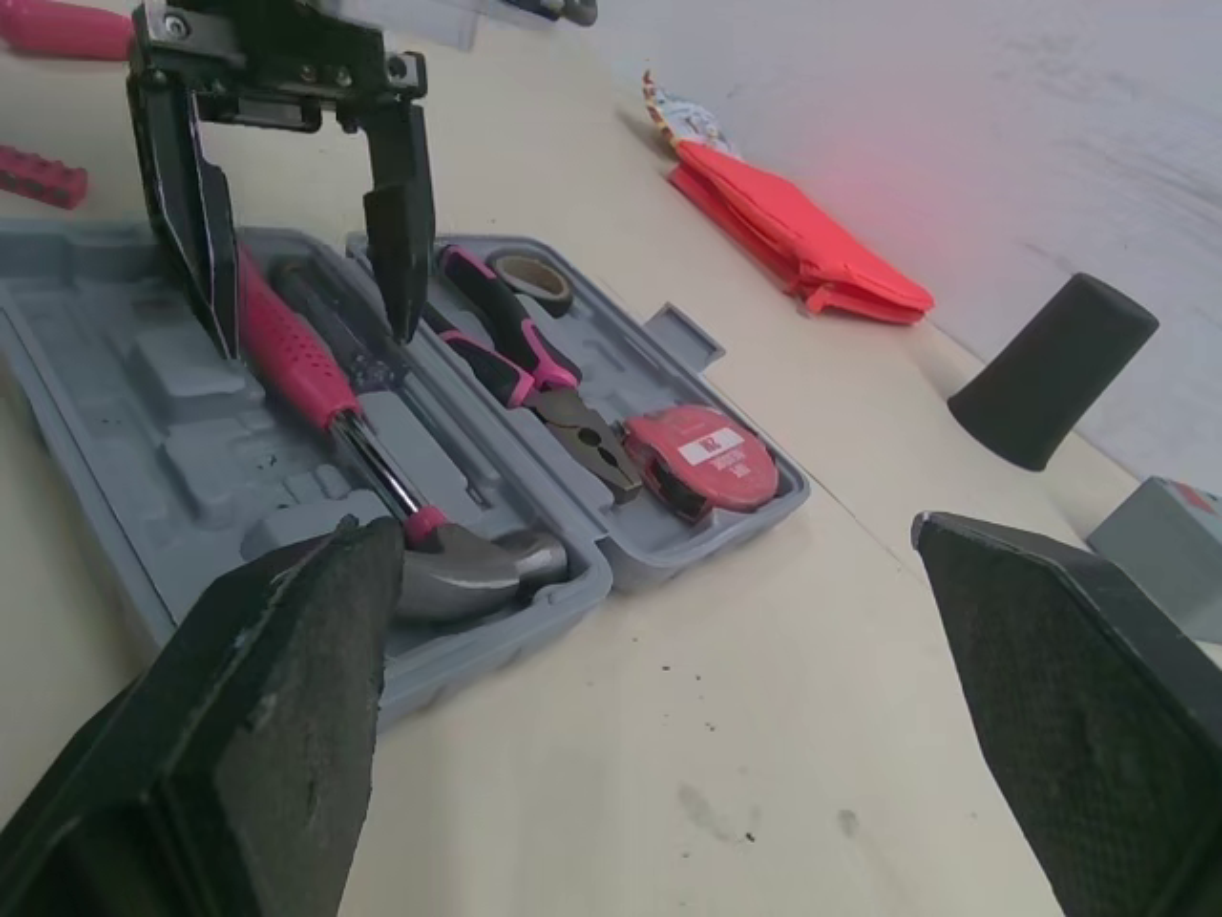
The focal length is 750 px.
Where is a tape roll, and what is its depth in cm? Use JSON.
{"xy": [537, 277], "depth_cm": 37.2}
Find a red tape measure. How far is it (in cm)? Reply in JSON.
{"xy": [697, 457], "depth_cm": 29.1}
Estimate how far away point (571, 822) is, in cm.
17.5
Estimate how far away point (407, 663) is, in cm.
16.7
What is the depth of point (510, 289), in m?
0.329
